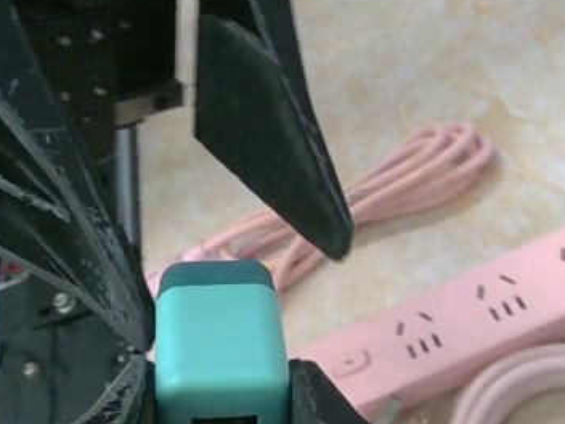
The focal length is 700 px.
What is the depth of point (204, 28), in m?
0.21
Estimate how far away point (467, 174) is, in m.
0.39
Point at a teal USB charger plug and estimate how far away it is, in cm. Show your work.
Location: (219, 387)
Edges: (156, 394), (289, 394)
Size in pixels = 289 - 156 = 133 px
Physical size ≈ 2.4 cm
Depth = focal length × physical size / size in pixels = 700 × 2.4 / 133 = 12.6 cm
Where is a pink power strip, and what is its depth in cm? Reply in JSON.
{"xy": [551, 288], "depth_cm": 31.7}
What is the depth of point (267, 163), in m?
0.21
